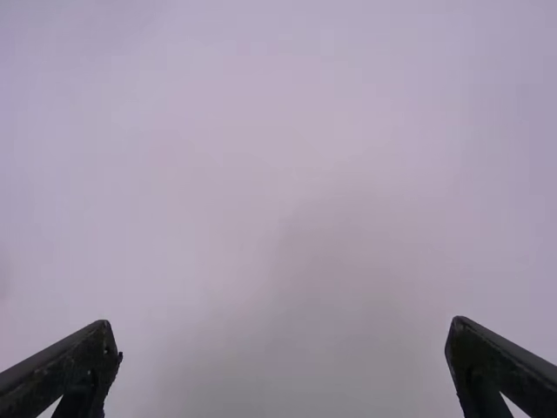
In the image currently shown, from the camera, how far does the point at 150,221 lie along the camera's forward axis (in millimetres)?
177

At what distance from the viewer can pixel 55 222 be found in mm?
174

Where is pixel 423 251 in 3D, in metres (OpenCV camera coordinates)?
(0.077, 0.020, 0.183)

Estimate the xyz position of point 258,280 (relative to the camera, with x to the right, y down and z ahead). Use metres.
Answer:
(-0.010, 0.034, 0.171)

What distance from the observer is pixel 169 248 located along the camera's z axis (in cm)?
17.3

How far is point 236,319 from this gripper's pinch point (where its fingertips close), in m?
0.075

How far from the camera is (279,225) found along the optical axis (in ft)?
0.596

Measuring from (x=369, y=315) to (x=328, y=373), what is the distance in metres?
0.034

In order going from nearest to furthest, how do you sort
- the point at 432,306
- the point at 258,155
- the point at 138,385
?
the point at 138,385, the point at 432,306, the point at 258,155

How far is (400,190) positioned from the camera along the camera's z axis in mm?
193

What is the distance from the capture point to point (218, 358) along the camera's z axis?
0.521 ft

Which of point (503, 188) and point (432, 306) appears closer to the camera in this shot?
point (432, 306)

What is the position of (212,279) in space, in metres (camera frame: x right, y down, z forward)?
(-0.033, 0.033, 0.170)

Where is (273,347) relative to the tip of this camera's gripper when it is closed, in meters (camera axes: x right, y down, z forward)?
(-0.003, 0.029, 0.067)

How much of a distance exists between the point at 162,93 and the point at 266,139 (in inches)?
2.71

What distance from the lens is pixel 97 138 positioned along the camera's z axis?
190 mm

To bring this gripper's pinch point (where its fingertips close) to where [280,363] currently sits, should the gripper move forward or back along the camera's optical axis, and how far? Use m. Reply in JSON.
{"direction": "forward", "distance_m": 0.065}

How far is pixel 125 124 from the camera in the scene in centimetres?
19.4

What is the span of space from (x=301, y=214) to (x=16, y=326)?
14.6 cm

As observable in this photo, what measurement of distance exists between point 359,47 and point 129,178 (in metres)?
0.167

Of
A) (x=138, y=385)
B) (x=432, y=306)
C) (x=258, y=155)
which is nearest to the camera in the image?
(x=138, y=385)

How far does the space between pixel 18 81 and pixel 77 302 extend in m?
0.137

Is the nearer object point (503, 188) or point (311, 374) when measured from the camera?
point (311, 374)

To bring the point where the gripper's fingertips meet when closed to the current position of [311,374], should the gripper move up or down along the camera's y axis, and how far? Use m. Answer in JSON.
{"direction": "down", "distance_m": 0.041}

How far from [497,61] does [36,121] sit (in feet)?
0.961

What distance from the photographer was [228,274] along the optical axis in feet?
0.562

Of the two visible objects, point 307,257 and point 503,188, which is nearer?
point 307,257
